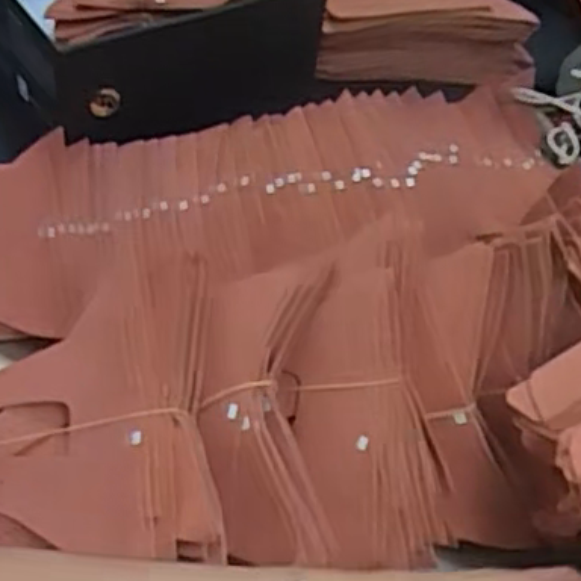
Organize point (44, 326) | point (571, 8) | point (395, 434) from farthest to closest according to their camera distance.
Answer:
1. point (571, 8)
2. point (44, 326)
3. point (395, 434)

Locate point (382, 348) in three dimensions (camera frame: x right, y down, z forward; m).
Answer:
(0.052, 0.033, 0.530)

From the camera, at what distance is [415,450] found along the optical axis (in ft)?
1.703

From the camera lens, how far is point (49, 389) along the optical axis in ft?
1.808

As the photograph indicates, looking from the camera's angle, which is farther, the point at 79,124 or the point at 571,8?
the point at 571,8

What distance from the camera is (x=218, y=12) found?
0.730m

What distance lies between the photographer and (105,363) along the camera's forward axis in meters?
0.535

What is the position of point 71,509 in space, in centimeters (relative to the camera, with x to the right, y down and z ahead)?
(-12.2, 12.2, 51.1)

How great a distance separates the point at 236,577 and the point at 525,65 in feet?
2.001

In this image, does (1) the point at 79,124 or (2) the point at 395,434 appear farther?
(1) the point at 79,124

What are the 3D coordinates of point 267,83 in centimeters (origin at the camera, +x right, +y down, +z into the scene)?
(-2.0, -17.7, 79.1)

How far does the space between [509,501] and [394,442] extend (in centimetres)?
8.3

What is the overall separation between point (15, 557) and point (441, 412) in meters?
0.256

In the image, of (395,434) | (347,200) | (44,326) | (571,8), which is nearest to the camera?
(395,434)

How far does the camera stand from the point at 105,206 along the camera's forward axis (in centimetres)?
69.1

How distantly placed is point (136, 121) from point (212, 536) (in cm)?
41.9

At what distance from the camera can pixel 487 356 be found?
0.550m

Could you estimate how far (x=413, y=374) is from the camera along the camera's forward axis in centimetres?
55.1

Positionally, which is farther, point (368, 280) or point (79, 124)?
point (79, 124)

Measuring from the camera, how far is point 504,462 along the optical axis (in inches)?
21.27

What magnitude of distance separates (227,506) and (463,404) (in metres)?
0.151

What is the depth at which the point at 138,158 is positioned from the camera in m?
0.734

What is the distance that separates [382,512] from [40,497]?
19.4 centimetres
